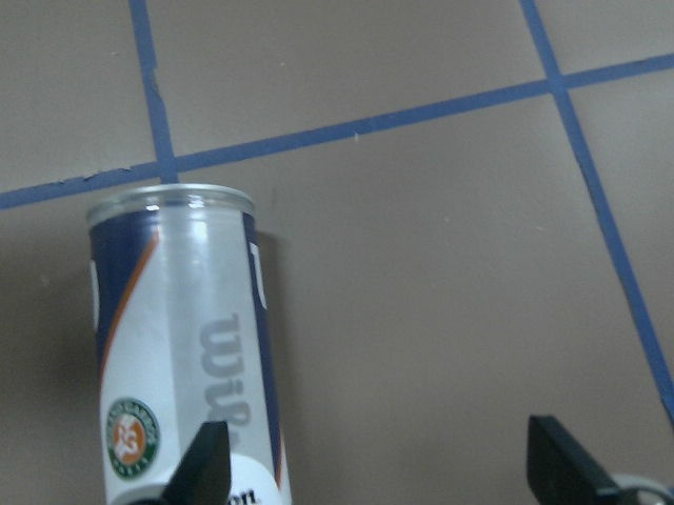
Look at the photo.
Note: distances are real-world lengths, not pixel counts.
The segment joining the spot at pixel (253, 273) and the spot at pixel (87, 259) has a length of 4.3 inches.
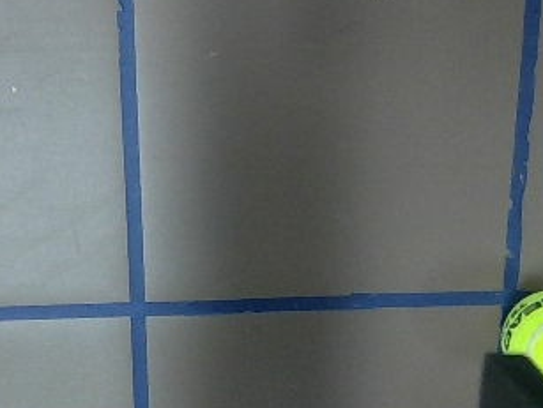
The segment joining the spot at pixel (225, 142) and the spot at pixel (336, 394) has a length of 7.5 inches.
